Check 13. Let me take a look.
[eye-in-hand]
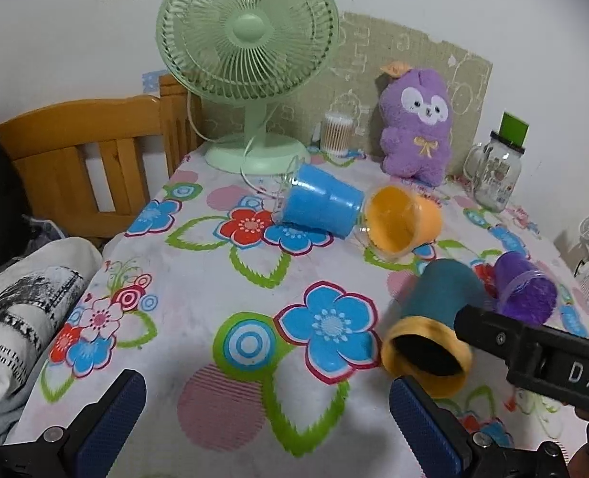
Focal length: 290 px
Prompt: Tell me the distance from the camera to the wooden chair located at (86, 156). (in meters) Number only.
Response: 0.55

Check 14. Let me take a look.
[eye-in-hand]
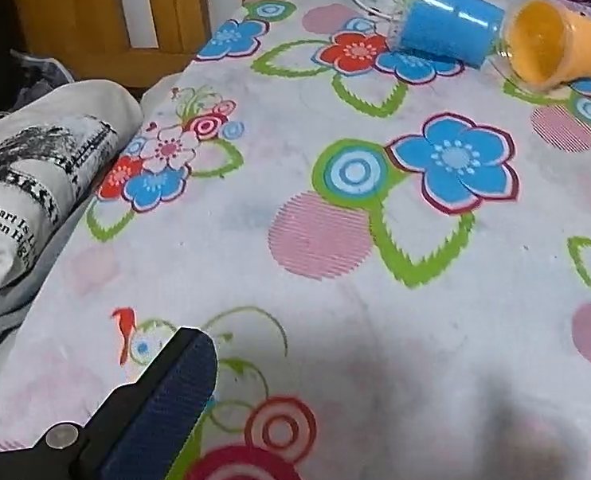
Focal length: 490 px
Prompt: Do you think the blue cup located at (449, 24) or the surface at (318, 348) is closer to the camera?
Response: surface at (318, 348)

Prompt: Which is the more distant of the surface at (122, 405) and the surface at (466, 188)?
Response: surface at (466, 188)

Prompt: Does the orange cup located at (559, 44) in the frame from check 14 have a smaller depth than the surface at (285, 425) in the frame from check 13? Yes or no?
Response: No.

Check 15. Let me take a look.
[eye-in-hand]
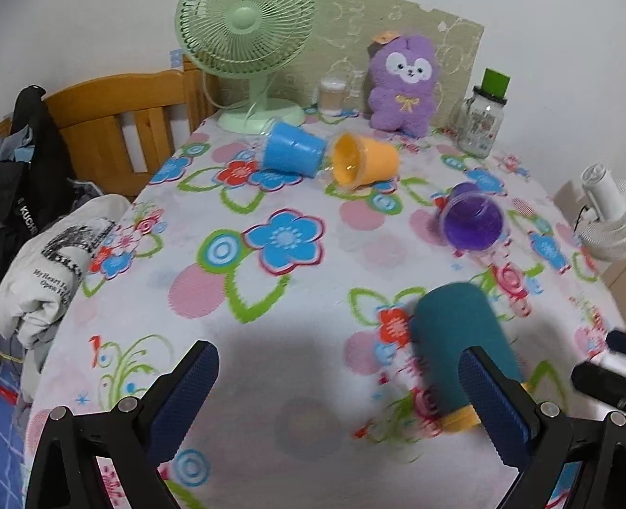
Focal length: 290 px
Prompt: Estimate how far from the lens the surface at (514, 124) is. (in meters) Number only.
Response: 0.55

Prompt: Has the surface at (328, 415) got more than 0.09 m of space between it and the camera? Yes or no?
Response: Yes.

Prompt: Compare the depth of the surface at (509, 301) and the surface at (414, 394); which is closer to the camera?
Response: surface at (414, 394)

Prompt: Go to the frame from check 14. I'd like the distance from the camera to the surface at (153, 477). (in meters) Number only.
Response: 0.09

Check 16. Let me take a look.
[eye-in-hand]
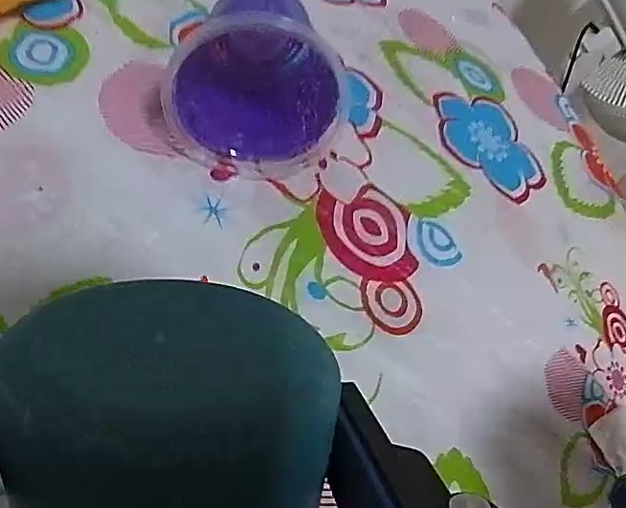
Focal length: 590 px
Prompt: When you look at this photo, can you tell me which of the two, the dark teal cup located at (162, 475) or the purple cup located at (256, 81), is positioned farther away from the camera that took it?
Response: purple cup

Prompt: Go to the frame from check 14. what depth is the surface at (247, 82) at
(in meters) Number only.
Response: 0.37

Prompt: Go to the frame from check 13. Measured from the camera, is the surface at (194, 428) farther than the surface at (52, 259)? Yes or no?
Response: No.

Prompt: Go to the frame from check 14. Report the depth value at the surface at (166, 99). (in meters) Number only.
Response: 0.36

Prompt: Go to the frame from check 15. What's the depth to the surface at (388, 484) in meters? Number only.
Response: 0.14

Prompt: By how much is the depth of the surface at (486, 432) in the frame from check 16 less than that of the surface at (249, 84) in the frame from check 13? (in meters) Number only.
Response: 0.08

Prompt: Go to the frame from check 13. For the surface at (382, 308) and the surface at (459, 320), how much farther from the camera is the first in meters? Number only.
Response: 0.11

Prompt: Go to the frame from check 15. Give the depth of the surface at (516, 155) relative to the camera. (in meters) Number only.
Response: 0.61

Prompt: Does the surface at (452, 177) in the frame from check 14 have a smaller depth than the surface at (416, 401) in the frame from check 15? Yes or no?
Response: No.

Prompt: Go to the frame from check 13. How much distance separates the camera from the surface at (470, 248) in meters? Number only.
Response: 0.34

